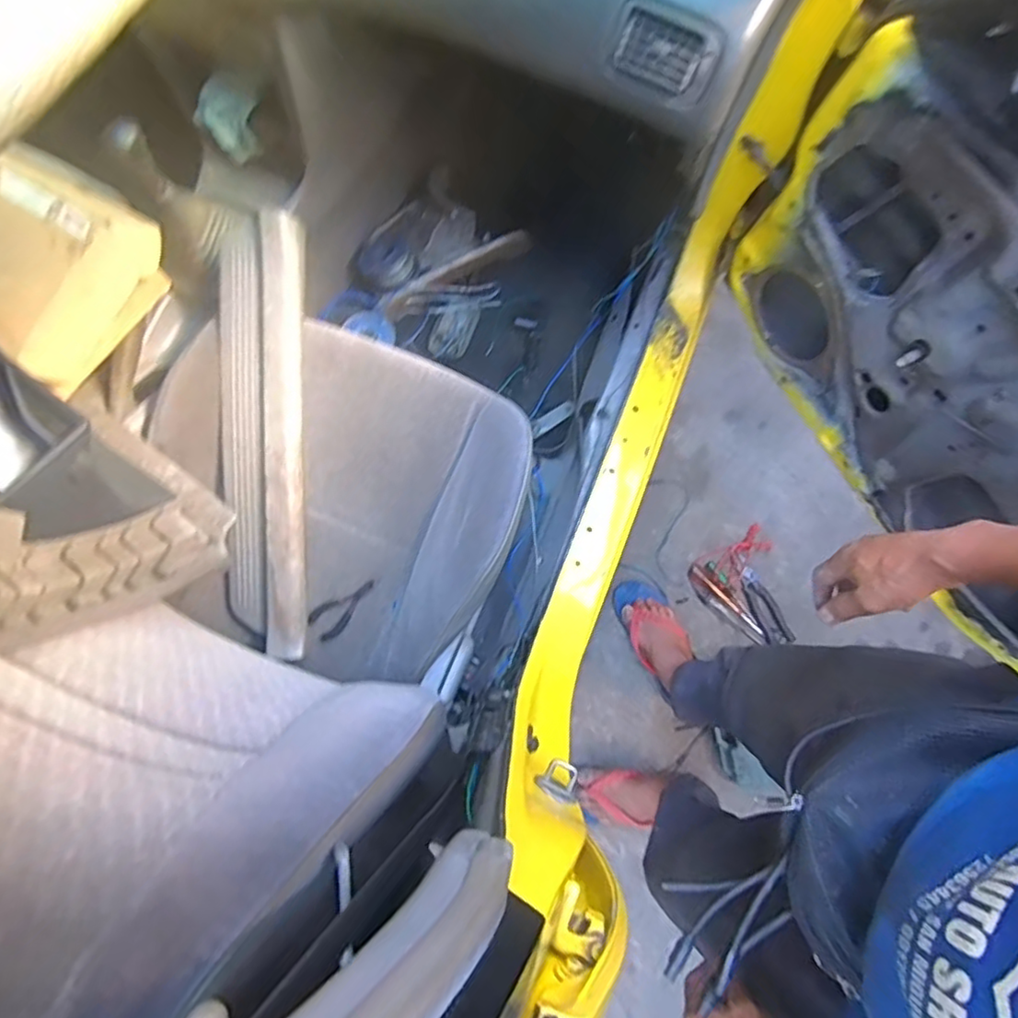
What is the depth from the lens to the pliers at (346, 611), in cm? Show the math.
Edge pixels: (309, 626), (374, 580)
Real span across the view ~ 11.2 cm
Span in the image = sqrt((374 - 309)**2 + (626 - 580)**2) = 80 px
Focal length ~ 620 px
Distance from the camera = focal length * real span / span in the image = 620 * 11.2 / 80 = 86.8 cm
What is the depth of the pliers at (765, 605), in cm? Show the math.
Edge pixels: (745, 568), (783, 644)
Real span across the view ~ 17.3 cm
Span in the image = sqrt((783 - 745)**2 + (644 - 568)**2) = 85 px
Distance from the camera = focal length * real span / span in the image = 620 * 17.3 / 85 = 126.2 cm
